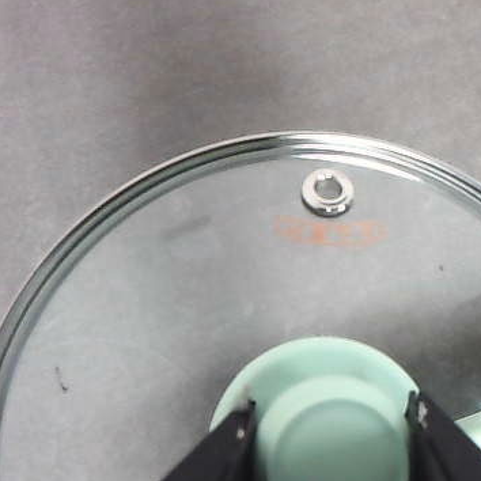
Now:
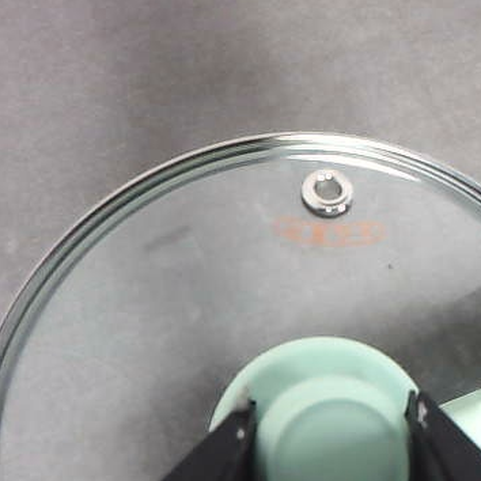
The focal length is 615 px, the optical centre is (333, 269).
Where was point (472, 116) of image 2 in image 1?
out of view
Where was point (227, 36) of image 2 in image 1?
[284, 36]
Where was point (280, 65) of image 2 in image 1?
[335, 66]
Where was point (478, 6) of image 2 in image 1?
out of view
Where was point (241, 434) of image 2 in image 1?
on the gripper
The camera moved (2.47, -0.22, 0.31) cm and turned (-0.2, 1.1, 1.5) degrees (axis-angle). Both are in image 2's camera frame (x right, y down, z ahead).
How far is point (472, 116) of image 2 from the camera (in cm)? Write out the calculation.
In image 1: out of view, so can't triangulate
Depth by eye ≈ 40.7 cm
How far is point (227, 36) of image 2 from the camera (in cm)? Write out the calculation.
In image 1: (284, 36)
Lens distortion: small
Corrected for the turn = (284, 36) rotated by (0.2, -1.1, -1.5) degrees = (266, 35)
Disparity in x = 266 - 227 = 39 px
Pixels from centre = 266 - 333 = -67 px
Depth = (focal length · move right - pixels from centre · move ahead) / disparity = (615 · 2.47 - (-67) · 0.31) / 39 = (1519.05 - (-20.77)) / 39 = 1539.82 / 39 = 39.5 cm
